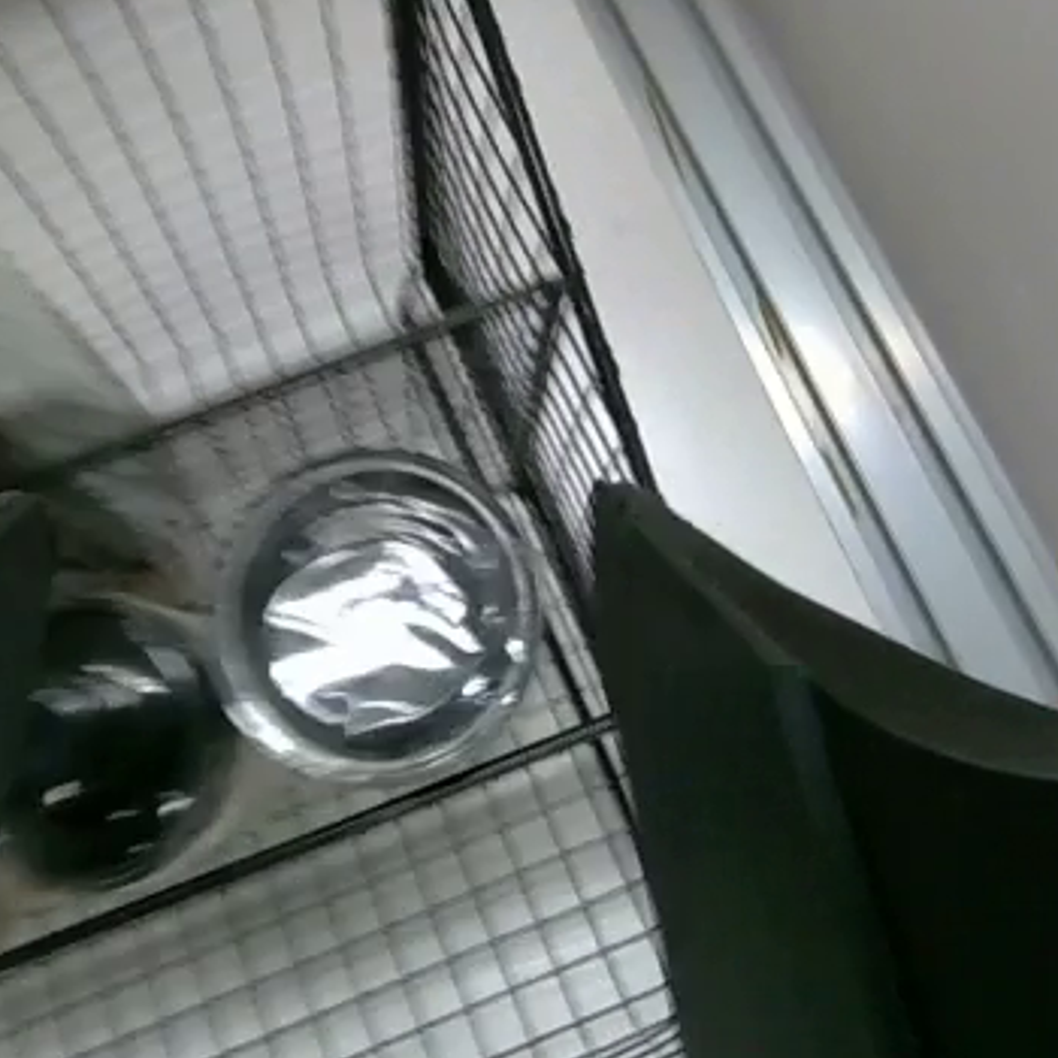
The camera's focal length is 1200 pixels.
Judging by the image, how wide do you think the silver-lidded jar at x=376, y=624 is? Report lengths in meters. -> 0.059
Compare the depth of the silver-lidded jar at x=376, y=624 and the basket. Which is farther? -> basket
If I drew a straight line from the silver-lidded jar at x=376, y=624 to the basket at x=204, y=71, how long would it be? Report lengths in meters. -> 0.303
